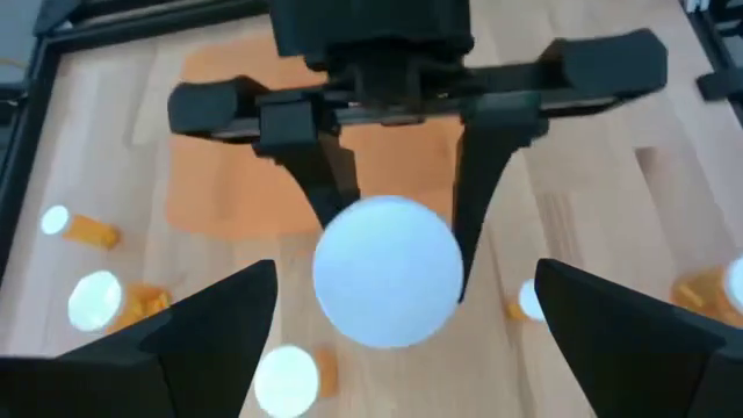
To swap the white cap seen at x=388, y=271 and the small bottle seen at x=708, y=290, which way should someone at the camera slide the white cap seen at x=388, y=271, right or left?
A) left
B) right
B
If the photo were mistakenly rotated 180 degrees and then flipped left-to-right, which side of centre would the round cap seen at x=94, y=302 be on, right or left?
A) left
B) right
A
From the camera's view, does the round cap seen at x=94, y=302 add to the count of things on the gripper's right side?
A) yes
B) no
B
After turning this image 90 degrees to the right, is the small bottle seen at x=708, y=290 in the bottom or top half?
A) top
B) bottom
B
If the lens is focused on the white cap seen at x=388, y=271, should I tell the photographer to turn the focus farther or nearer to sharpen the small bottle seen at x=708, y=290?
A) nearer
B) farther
B
